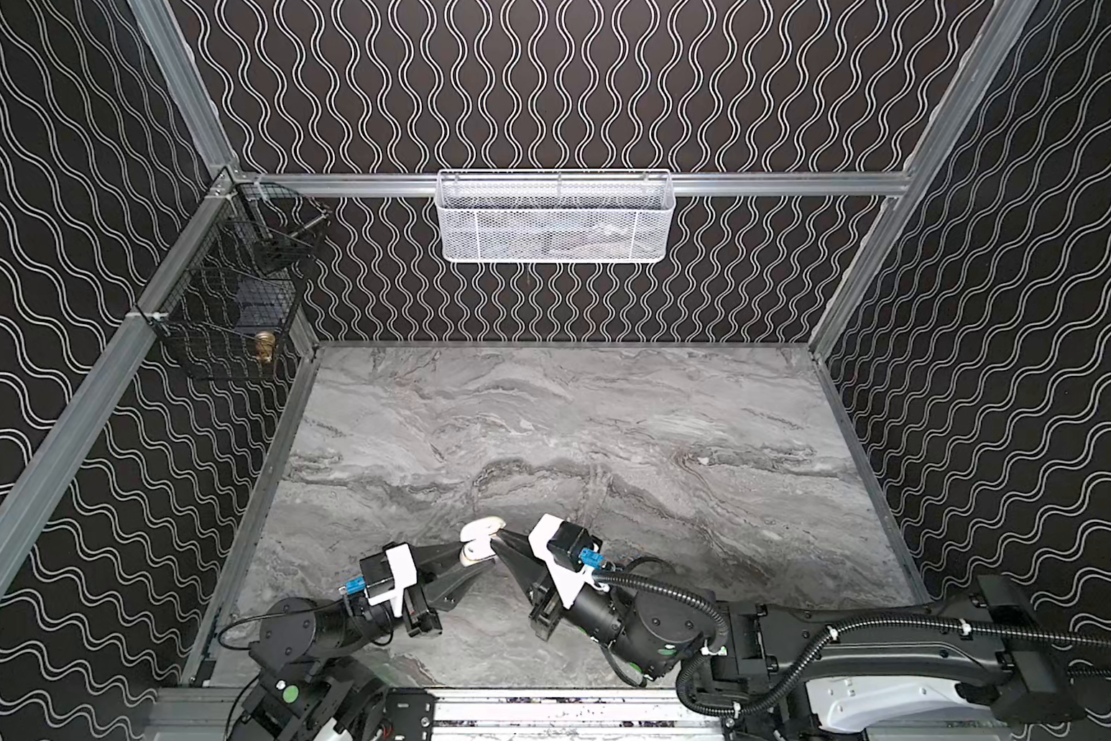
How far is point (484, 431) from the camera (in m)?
1.08
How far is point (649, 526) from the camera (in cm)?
95.6
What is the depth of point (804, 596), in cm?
87.6
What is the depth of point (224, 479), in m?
0.94
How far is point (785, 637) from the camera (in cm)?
47.7
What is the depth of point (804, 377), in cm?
117.2
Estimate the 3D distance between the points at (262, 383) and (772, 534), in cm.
101.3
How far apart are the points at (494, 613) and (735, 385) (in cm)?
69.4
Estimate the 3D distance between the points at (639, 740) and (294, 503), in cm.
69.5
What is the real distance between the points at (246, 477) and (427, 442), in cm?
34.8
